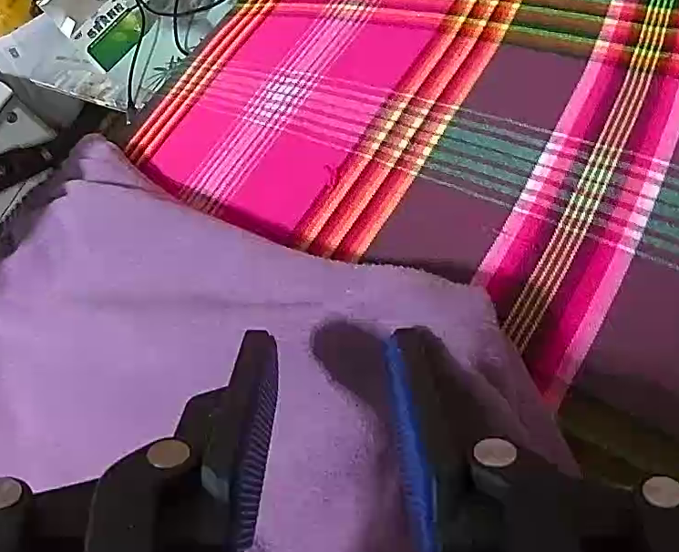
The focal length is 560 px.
Prompt: Am I right that point <479, 211> is closer to the camera than point <1, 62>, or not?
Response: yes

Prompt: How far apart, point to point, are point <1, 62> and point <6, 30> (millimetres)? Number only.
Response: 101

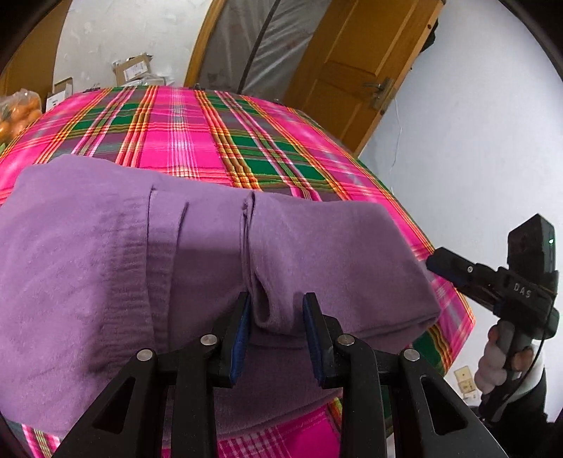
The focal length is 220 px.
Prompt: Am I right that point <135, 269> is closer to the camera than point <162, 78>, or not?
Response: yes

Prompt: How far apart, point to point, are point <373, 340> and point <162, 78> (millimetres)? Number only.
Response: 1327

